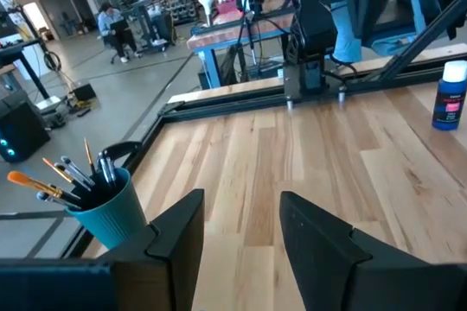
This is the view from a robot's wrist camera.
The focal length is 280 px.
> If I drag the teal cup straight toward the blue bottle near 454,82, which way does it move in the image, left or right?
Right
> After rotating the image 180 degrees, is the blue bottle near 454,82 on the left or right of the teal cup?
Left
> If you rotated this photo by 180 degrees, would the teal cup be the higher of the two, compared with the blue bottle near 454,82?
Yes
